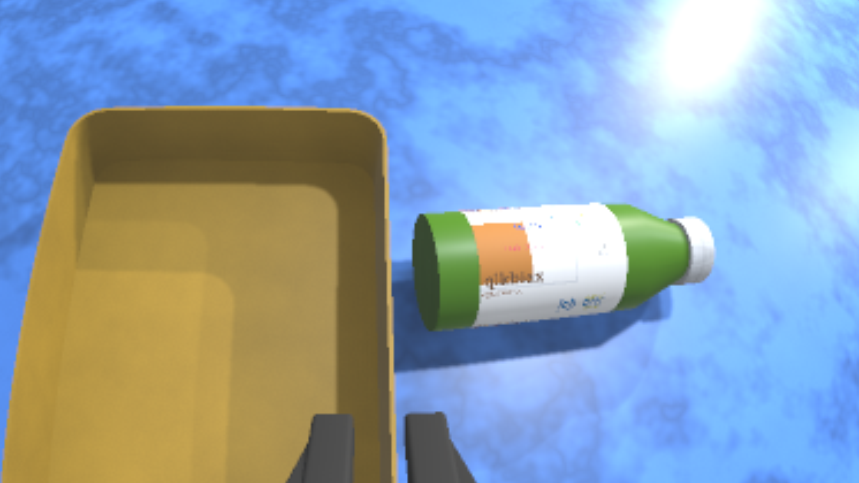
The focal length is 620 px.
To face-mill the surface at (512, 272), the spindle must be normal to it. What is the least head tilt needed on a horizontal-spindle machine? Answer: 60 deg
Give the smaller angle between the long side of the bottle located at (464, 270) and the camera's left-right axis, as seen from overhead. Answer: 10 deg
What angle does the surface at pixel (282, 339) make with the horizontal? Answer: 0 deg
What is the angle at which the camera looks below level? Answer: 61 deg
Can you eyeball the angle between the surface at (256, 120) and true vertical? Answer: 1 deg
